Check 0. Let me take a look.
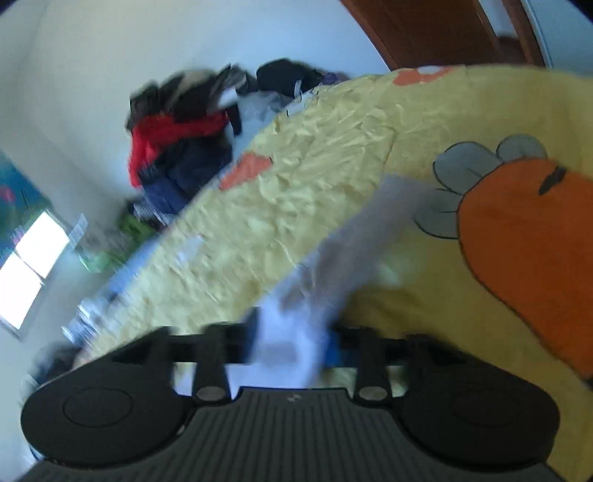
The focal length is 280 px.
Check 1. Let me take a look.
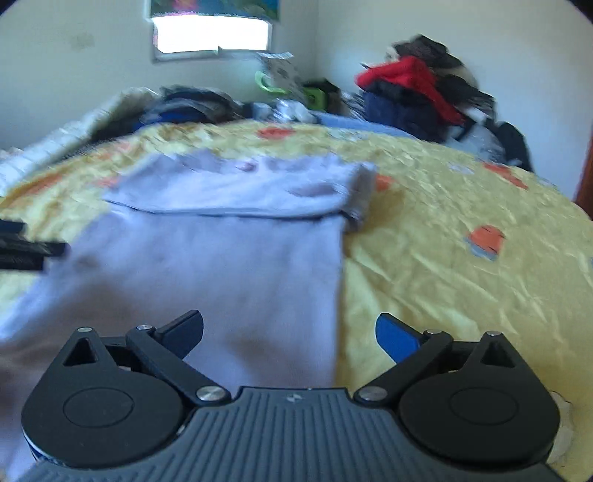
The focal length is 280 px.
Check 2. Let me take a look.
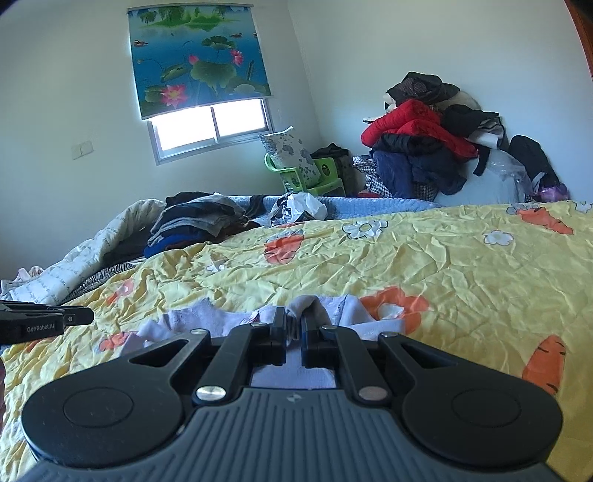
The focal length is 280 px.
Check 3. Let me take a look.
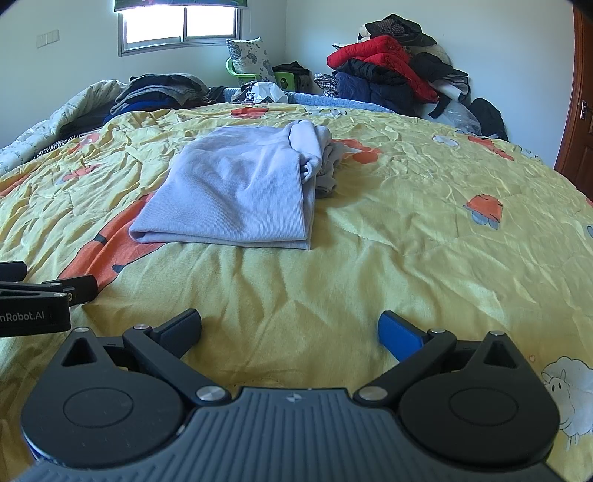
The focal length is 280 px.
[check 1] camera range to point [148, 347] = 7.3 cm
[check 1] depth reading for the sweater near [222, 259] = 23.0 cm
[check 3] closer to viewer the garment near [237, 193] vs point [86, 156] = The garment near [237, 193]
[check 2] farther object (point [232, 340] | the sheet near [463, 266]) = The sheet near [463, 266]
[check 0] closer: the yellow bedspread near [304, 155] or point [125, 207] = The yellow bedspread near [304, 155]
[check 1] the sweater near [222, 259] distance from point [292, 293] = 7.1 cm
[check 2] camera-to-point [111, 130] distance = 163.8 cm
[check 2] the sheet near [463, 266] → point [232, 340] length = 39.1 cm
